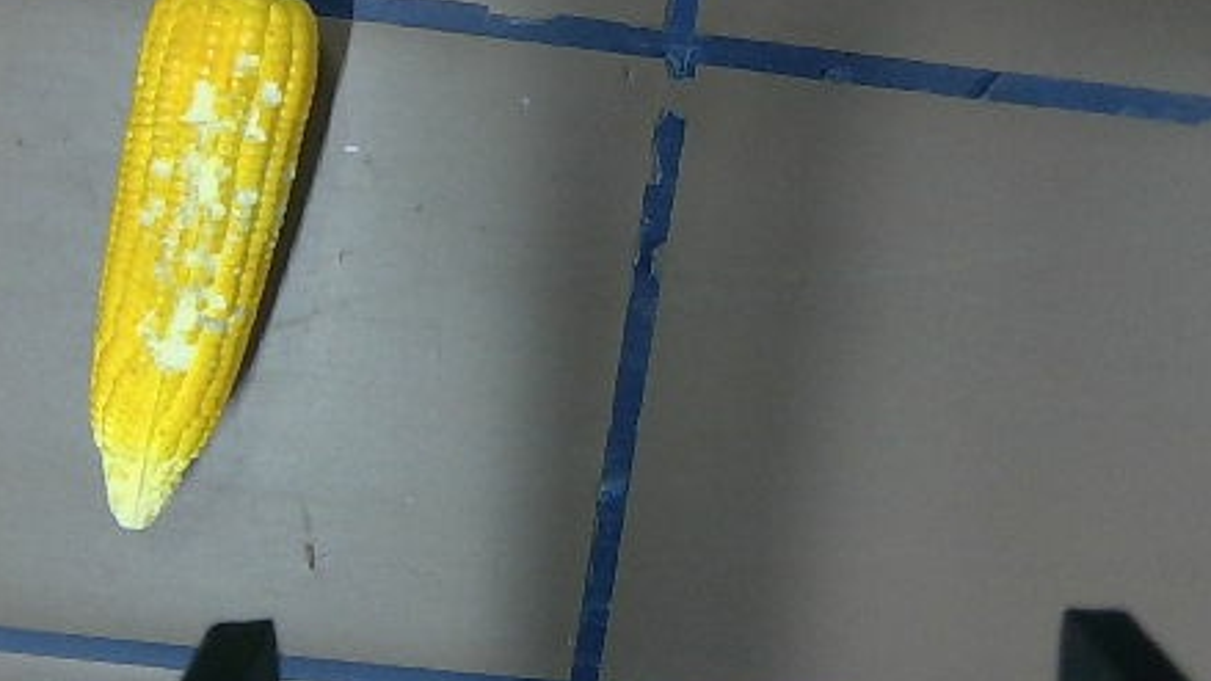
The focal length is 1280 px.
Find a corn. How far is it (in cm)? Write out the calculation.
Position in the image: (230, 45)
Endpoints: (109, 233), (265, 267)
Size in pixels = √((265 − 109)² + (267 − 233)²) = 160 px
True size ≈ 4.6 cm
Distance = focal length × true size / size in pixels = 1280 × 4.6 / 160 = 36.8 cm
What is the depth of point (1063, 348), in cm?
43.7
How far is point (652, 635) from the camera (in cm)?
45.6
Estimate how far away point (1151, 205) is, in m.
0.426
